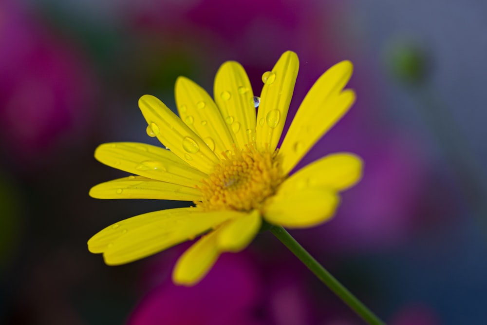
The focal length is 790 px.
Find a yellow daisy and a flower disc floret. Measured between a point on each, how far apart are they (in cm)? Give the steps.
Yellow daisy: pixel (228, 166), depth ≈ 15.1 cm
Flower disc floret: pixel (241, 181), depth ≈ 14.3 cm
Difference in the image plane ≈ 0.4 cm
Depth difference = 15.1 - 14.3 = 0.8 cm
Distance = √(difference in the image plane² + depth difference²) = √(0.4² + 0.8²) = 0.9 cm
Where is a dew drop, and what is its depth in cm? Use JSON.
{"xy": [151, 166], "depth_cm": 14.5}
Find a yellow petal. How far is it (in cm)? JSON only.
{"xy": [154, 232], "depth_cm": 12.4}
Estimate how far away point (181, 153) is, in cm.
15.1
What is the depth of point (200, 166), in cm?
15.1
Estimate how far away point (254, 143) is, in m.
0.150
